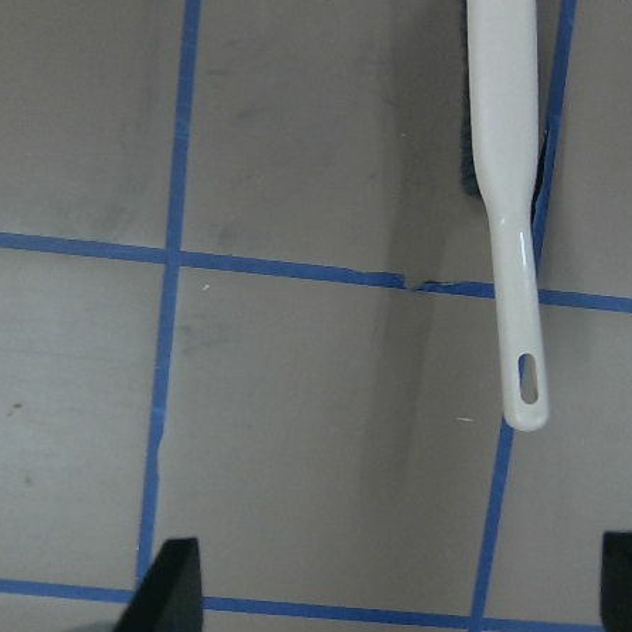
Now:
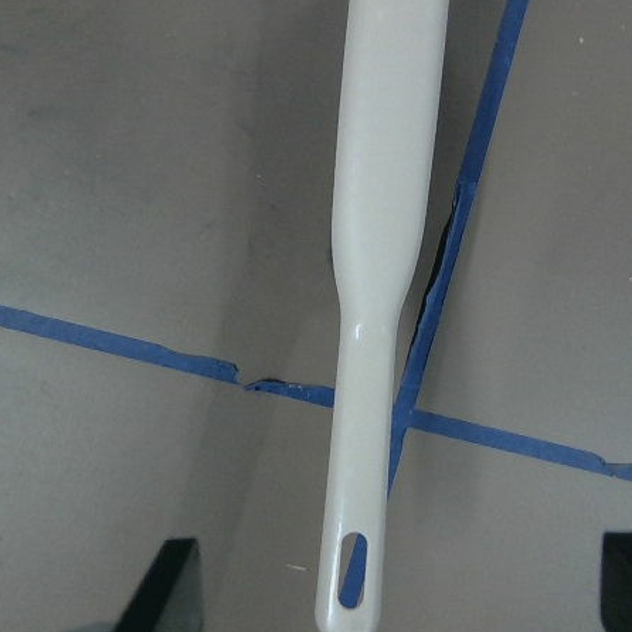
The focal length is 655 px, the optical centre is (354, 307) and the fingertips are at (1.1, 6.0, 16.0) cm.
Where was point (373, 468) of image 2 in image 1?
[530, 311]
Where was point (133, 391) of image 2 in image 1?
[333, 305]
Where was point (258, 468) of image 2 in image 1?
[428, 348]
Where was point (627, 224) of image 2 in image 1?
out of view
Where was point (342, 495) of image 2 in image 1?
[511, 331]
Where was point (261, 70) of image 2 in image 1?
[395, 58]
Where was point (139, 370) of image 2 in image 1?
[335, 289]
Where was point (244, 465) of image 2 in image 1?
[418, 347]
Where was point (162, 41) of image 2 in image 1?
[323, 49]
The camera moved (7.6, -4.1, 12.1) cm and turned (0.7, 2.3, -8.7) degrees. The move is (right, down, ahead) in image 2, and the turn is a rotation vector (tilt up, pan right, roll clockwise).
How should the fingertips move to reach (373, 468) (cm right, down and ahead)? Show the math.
Match in image 1: (530, 311)
Lens distortion: small
With the camera's turn undone = (530, 311) rotated by (-0.7, -2.3, 8.7) degrees = (499, 343)
Parallax in x = 499 - 373 = 126 px
Pixels from centre = 499 - 354 = 145 px
Depth = (focal length · move right - pixels from centre · move ahead) / parallax = (655 · 7.6 - 145 · 12.1) / 126 = (4978 - 1754.5) / 126 = 3223.5 / 126 = 25.6 cm
Right of the camera = (x - centre x) · depth / focal length = (373 - 354) · 25.6 / 655 = 0.7 cm
Down from the camera = (y - centre y) · depth / focal length = (468 - 307) · 25.6 / 655 = 6.3 cm
From the fingertips = (right, down, depth) - fingertips = (0.7, 6.3, 25.6) - (1.1, 6.0, 16.0) = (-0.4, 0.3, 9.6) cm
Between the fingers? no
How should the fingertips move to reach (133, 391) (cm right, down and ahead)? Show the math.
Match in image 1: (333, 305)
Lens distortion: small
With the camera's turn undone = (333, 305) rotated by (-0.7, -2.3, 8.7) degrees = (307, 308)
Parallax in x = 307 - 133 = 174 px
Pixels from centre = 307 - 354 = -47 px
Depth = (focal length · move right - pixels from centre · move ahead) / parallax = (655 · 7.6 - (-47) · 12.1) / 174 = (4978 - (-568.7)) / 174 = 5546.7 / 174 = 31.9 cm
Right of the camera = (x - centre x) · depth / focal length = (133 - 354) · 31.9 / 655 = -10.8 cm
Down from the camera = (y - centre y) · depth / focal length = (391 - 307) · 31.9 / 655 = 4.1 cm
From the fingertips = (right, down, depth) - fingertips = (-10.8, 4.1, 31.9) - (1.1, 6.0, 16.0) = (-11.9, -1.9, 15.9) cm
Between the fingers? no
